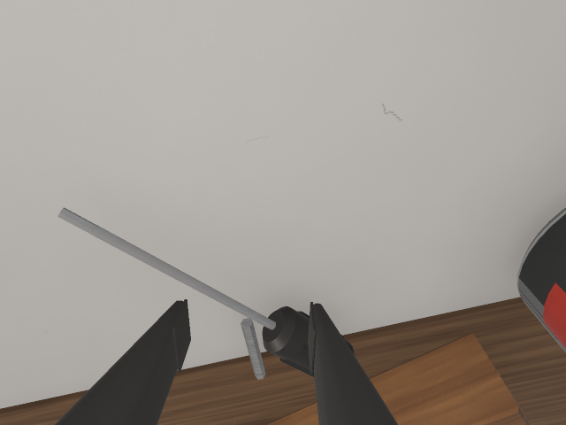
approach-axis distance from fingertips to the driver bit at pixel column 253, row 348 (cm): 2.5
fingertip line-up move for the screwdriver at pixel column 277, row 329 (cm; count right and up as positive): (0.9, -1.4)
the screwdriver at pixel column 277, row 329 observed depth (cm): 13.8
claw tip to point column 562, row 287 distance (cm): 10.7
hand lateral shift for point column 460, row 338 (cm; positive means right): 9.6
